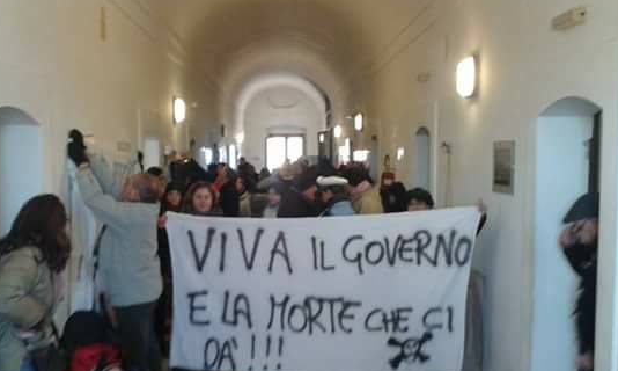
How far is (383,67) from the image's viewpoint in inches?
387

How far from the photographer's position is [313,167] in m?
8.82

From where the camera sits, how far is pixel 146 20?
6.68 metres

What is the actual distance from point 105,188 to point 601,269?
3.07 meters

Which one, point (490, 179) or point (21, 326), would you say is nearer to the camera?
point (21, 326)

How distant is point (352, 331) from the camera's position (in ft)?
15.2

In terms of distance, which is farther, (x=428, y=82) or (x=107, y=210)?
(x=428, y=82)

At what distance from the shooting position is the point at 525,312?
420cm

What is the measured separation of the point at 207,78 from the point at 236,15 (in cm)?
170

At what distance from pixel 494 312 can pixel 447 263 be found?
22.9 inches

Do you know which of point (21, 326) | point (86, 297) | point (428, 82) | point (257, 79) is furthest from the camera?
point (257, 79)

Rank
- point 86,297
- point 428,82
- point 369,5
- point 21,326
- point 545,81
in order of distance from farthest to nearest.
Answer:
point 369,5
point 428,82
point 86,297
point 545,81
point 21,326

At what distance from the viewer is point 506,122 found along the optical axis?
4590 millimetres

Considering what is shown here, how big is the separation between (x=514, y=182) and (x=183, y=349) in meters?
2.43

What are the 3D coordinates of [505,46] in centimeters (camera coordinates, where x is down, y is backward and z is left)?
(-89, -460, -126)

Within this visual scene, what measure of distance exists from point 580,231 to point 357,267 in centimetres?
150

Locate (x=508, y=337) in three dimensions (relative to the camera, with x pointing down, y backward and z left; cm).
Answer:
(98, -456, -129)

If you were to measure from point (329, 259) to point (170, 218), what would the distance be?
1099 mm

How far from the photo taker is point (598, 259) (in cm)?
329

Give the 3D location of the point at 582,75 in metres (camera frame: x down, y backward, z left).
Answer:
(-0.52, -3.42, -1.30)

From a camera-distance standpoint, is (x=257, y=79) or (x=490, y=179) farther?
(x=257, y=79)

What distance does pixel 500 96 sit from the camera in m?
4.71

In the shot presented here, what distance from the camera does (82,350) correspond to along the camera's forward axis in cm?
400
